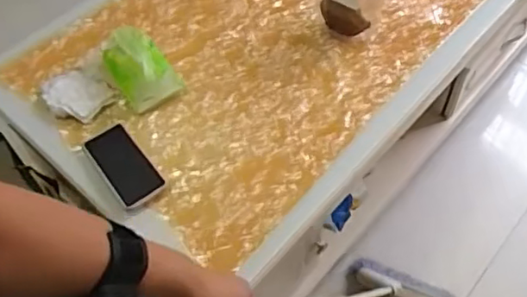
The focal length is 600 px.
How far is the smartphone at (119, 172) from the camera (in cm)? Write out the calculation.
Opposite edges: (100, 133), (149, 200)
Actual size parallel to the image plane ≈ 14.2 cm
Size in pixels = √((149 - 100)² + (200 - 133)²) = 83 px
Depth = focal length × actual size / size in pixels = 600 × 14.2 / 83 = 102.7 cm
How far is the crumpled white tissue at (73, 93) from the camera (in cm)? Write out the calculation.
Opposite edges: (40, 94), (114, 94)
Actual size parallel to the image plane ≈ 13.7 cm
Size in pixels = 114 - 40 = 74 px
Depth = focal length × actual size / size in pixels = 600 × 13.7 / 74 = 111.1 cm
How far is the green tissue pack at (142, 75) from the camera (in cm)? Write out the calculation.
Opposite edges: (114, 30), (161, 103)
Actual size parallel to the image plane ≈ 16.2 cm
Size in pixels = √((161 - 114)² + (103 - 30)²) = 87 px
Depth = focal length × actual size / size in pixels = 600 × 16.2 / 87 = 111.7 cm
